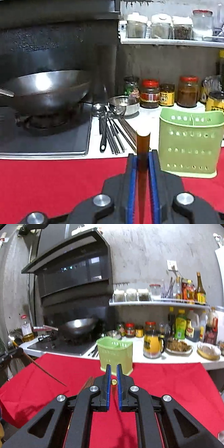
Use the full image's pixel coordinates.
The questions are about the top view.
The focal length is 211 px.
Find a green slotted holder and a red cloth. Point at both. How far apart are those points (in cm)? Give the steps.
Green slotted holder: at (190, 148), depth: about 42.5 cm
Red cloth: at (21, 196), depth: about 35.1 cm
Gap in the image plane: about 35.8 cm
Depth gap = 42.5 - 35.1 = 7.4 cm
Total distance = sqrt(gap in the image plane^2 + depth gap^2) = sqrt(35.8^2 + 7.4^2) = 36.6 cm
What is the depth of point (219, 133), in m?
0.404
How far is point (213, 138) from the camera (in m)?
0.407
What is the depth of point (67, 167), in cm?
46.6
